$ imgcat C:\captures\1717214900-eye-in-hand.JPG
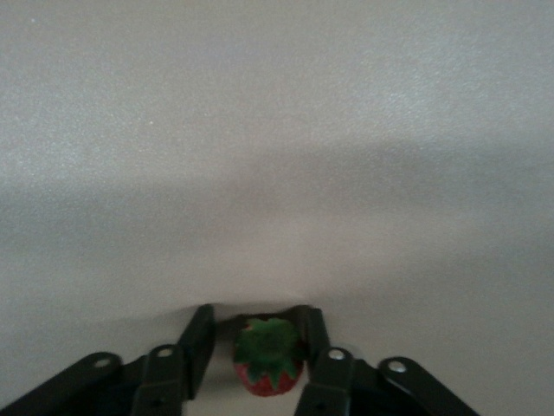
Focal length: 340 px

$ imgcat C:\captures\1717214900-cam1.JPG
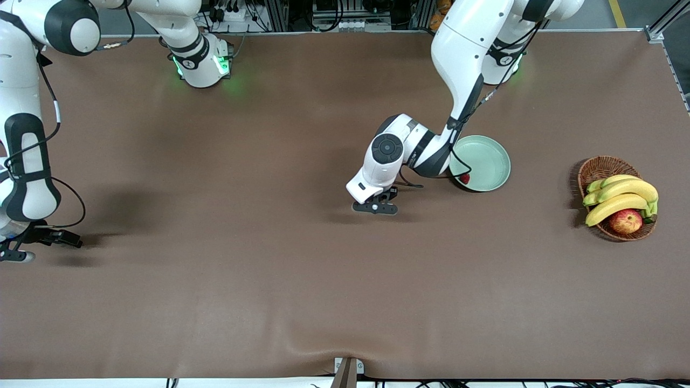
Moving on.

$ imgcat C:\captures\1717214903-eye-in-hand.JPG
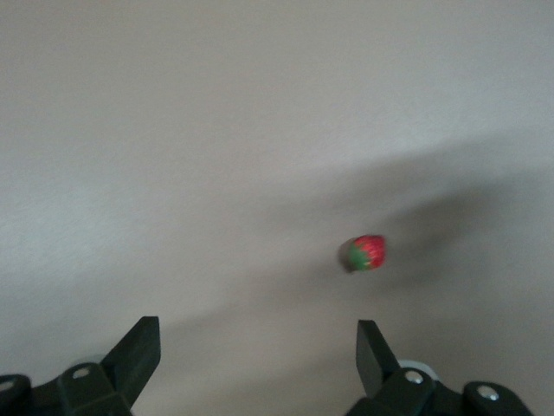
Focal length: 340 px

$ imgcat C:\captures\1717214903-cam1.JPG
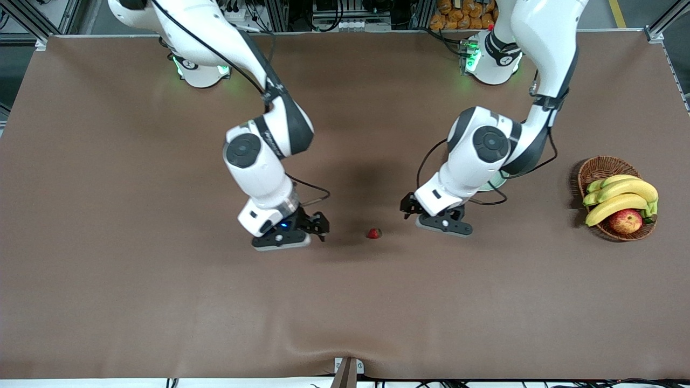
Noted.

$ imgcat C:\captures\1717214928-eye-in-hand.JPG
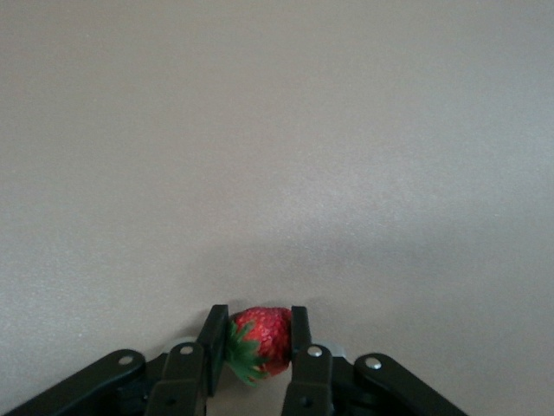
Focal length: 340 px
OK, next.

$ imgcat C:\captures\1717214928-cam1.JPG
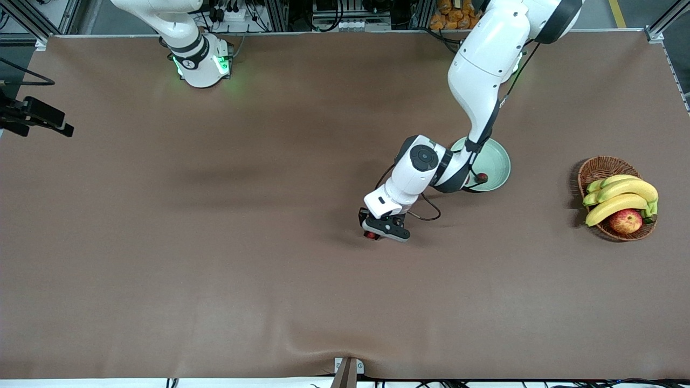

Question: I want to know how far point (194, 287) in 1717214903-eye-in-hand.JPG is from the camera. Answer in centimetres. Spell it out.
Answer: twenty-nine centimetres

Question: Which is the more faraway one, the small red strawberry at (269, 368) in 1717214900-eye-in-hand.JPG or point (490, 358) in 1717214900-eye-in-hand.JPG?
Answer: point (490, 358) in 1717214900-eye-in-hand.JPG

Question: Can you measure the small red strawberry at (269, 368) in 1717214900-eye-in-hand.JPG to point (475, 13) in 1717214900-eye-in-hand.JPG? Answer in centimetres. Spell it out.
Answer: seventeen centimetres

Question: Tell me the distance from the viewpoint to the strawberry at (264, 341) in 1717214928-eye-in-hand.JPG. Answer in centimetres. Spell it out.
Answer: thirteen centimetres

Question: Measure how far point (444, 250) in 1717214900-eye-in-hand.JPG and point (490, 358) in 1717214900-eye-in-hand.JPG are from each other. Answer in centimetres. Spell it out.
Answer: six centimetres

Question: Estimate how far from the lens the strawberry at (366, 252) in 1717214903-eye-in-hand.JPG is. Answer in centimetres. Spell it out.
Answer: thirty centimetres

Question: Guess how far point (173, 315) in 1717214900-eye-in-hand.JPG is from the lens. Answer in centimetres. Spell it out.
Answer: fifteen centimetres

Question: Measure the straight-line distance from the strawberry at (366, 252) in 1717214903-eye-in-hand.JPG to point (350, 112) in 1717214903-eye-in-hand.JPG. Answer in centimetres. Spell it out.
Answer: thirteen centimetres

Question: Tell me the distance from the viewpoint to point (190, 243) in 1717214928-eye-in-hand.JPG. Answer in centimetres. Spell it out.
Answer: seventeen centimetres

